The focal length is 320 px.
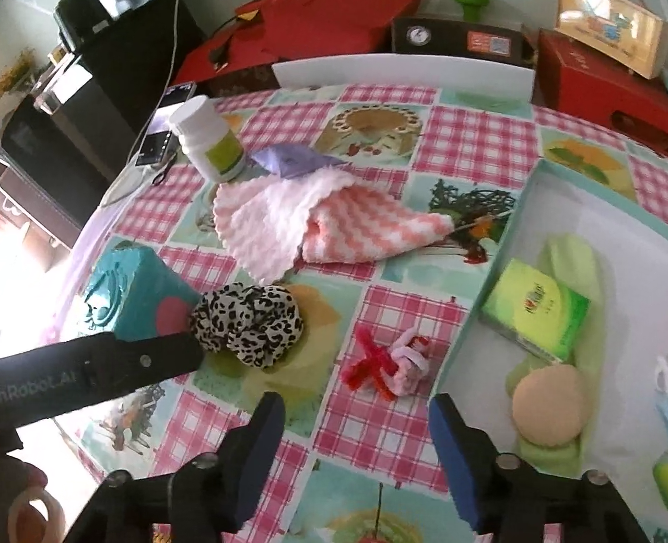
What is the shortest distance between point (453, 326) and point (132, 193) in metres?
0.48

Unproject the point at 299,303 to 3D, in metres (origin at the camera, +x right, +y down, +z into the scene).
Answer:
(-0.026, 0.024, 0.240)

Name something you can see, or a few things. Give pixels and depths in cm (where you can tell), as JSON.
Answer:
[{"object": "tray", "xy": [520, 218]}, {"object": "pipe-cleaner flower", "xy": [390, 364], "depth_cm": 17.9}]

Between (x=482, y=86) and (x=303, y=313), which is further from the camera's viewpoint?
(x=482, y=86)

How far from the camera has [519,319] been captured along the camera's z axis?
167 millimetres

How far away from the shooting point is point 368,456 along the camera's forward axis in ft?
0.57

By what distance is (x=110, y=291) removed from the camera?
0.610 ft

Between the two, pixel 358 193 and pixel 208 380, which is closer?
pixel 208 380

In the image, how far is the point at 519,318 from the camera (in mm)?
167

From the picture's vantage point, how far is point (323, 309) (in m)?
0.23

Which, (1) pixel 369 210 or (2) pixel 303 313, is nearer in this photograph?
(2) pixel 303 313

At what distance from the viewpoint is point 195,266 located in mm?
296

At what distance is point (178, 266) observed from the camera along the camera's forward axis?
305mm

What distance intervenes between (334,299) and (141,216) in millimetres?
309

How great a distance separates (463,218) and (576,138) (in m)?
0.20

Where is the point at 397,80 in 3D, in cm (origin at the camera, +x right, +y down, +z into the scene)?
(8.6, -28.4, 40.7)

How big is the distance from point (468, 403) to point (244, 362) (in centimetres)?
15.1

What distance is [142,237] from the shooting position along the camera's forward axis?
351 mm
